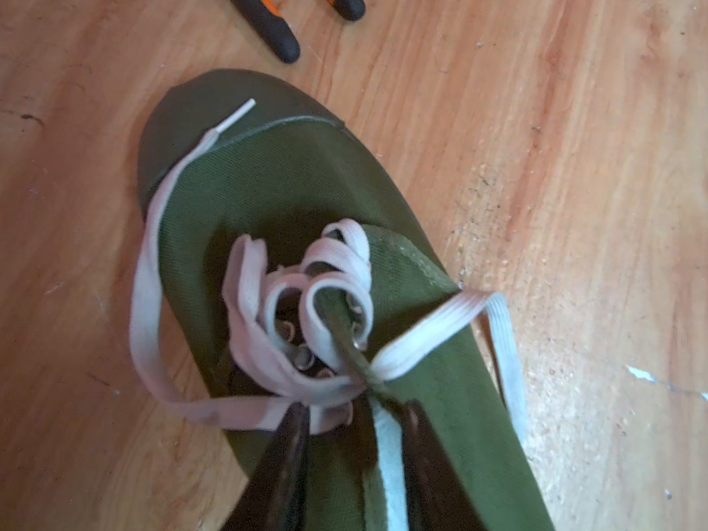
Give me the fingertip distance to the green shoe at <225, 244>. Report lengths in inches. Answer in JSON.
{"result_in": 3.0}
